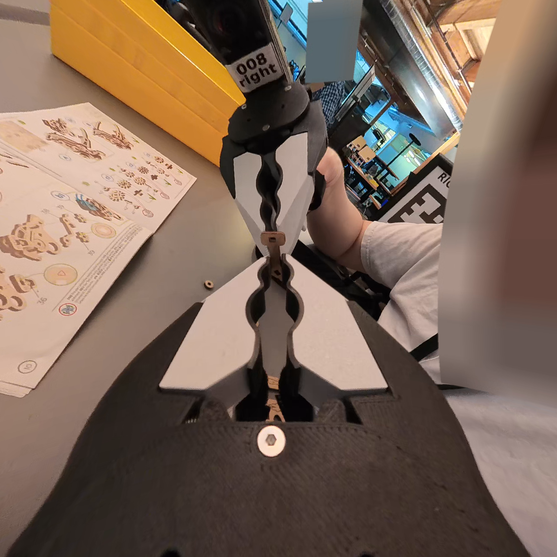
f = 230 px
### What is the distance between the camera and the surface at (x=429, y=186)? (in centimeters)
68.7 centimeters

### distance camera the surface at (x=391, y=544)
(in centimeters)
3.8 centimeters

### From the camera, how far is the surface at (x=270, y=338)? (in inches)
9.6 inches

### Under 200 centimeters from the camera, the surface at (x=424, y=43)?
no

